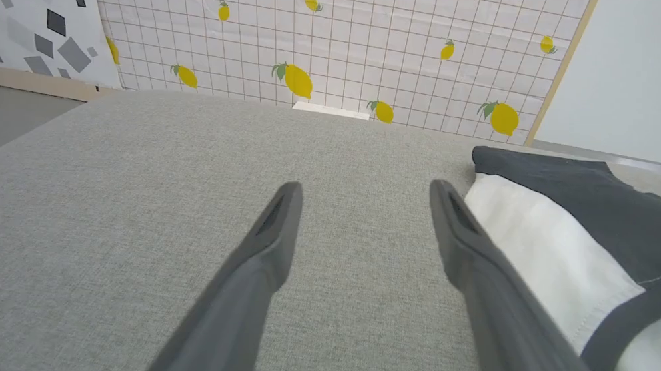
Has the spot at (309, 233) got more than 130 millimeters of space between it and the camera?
yes
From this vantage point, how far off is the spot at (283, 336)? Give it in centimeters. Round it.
19 centimeters or so.
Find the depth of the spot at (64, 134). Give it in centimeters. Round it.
Looks like 34 centimeters.
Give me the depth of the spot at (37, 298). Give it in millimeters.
196 millimeters, roughly.
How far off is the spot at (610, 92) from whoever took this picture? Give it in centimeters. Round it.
Maybe 93 centimeters.
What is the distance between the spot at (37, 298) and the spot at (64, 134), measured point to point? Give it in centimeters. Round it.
It comes to 22 centimeters.
